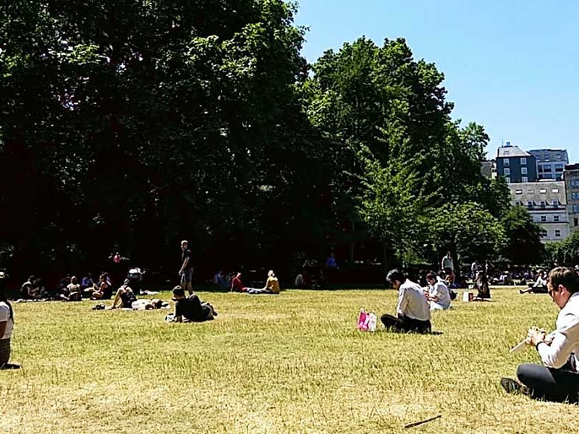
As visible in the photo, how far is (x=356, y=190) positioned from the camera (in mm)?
39147

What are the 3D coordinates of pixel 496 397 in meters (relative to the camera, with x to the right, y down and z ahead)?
(2.21, 1.92, 7.39)

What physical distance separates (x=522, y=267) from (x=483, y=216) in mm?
34482

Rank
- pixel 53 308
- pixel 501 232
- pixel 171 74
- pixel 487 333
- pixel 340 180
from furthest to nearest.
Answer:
pixel 501 232 > pixel 340 180 > pixel 171 74 > pixel 53 308 > pixel 487 333

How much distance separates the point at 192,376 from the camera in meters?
8.93

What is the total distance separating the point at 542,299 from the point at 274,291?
10.4 m

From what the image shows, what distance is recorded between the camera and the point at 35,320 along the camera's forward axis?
17.1 meters

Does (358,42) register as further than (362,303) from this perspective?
Yes

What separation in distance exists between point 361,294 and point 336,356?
61.5 feet

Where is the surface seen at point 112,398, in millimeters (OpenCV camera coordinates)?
(-1936, 1992, 7640)

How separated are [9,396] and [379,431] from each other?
4.25 meters

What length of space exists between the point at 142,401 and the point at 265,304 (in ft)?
48.0

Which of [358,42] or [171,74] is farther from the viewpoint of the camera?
[358,42]

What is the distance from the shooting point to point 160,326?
49.6 feet

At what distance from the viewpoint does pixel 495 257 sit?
75249 mm

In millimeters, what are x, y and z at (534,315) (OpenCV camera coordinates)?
(6287, 2535, 17788)

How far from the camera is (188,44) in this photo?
3076 cm

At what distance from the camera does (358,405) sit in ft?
23.5

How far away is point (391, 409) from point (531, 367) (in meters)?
1.67

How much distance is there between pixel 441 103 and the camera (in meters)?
49.5

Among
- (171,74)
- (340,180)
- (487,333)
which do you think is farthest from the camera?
(340,180)

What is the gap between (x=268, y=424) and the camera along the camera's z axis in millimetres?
6464

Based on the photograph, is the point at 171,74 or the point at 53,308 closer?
the point at 53,308
